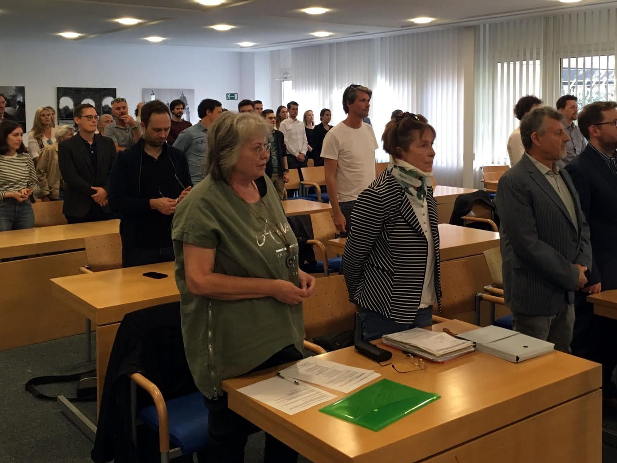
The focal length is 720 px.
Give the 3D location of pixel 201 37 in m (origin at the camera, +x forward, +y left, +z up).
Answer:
(12.72, 1.86, 3.39)

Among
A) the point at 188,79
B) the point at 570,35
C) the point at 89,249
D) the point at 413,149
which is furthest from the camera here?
the point at 188,79

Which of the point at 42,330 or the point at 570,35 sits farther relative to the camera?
the point at 570,35

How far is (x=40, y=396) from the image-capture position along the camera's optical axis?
4271 millimetres

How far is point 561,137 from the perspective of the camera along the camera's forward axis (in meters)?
3.14

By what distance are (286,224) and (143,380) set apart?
0.76m

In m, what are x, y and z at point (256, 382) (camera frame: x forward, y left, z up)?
(2.26, 0.16, -0.47)

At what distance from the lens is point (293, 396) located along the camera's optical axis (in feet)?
7.03

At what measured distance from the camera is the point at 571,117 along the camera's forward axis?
249 inches

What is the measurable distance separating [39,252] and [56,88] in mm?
9716

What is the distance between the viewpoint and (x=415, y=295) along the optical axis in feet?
9.38

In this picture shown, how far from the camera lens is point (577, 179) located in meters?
3.47

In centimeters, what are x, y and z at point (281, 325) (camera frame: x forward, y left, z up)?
(231, 9, -30)

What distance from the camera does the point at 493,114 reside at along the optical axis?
1144 cm

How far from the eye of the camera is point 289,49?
50.1ft

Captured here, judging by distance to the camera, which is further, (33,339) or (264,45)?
(264,45)

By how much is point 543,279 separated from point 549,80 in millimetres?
8020

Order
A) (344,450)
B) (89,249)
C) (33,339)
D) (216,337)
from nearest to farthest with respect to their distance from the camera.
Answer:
(344,450) → (216,337) → (89,249) → (33,339)

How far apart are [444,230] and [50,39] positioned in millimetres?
9881

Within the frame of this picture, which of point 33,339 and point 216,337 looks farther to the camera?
point 33,339

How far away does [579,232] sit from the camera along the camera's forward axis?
3209 millimetres

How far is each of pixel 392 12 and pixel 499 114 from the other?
2.77 meters

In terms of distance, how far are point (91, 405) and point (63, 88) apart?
36.3 ft
